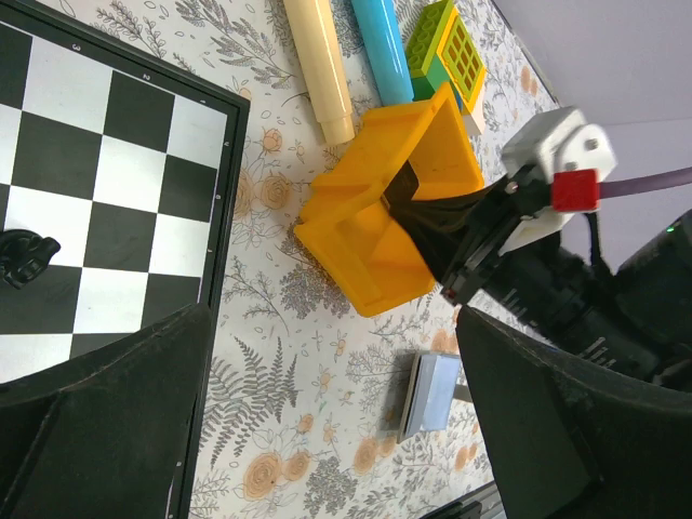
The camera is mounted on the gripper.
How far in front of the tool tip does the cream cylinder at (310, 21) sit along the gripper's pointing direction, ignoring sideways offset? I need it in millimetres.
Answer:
Approx. 252 mm.
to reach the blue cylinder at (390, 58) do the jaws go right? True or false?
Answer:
True.
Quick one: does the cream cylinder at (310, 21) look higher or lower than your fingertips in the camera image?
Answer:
Higher.
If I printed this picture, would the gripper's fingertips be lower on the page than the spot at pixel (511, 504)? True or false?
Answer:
False.
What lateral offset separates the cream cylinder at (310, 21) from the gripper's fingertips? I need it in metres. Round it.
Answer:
Left: 0.02 m.
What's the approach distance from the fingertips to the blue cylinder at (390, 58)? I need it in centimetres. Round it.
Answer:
Approx. 30 cm.
